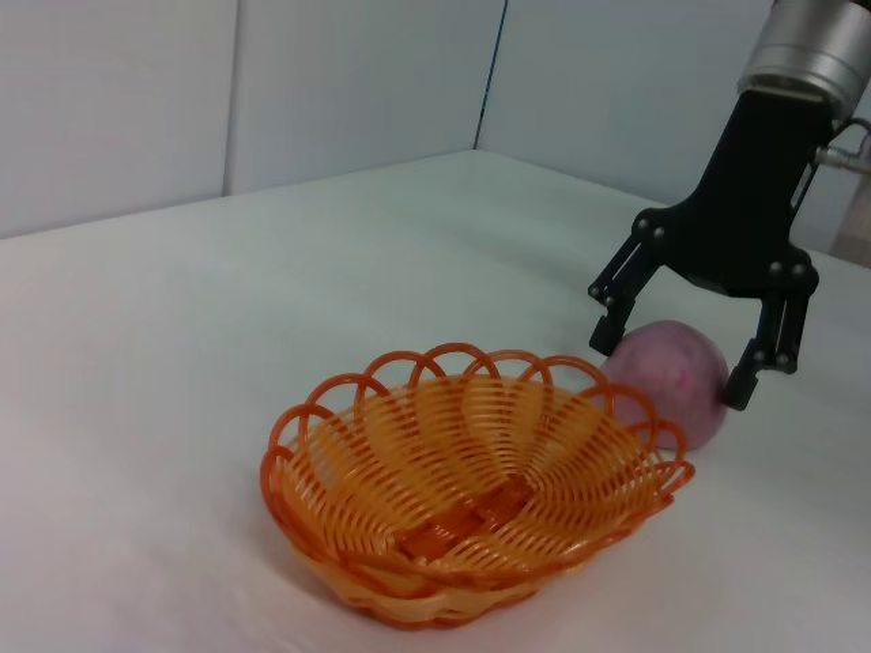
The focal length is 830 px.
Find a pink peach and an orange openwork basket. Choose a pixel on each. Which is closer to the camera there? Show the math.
Pink peach: at (674, 389), depth ~ 37.4 cm
Orange openwork basket: at (470, 497), depth ~ 32.1 cm
Compare the depths: 32.1 < 37.4
Closer: orange openwork basket
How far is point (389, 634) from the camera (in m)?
0.258
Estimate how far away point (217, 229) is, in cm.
54.0
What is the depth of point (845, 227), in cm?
77.7
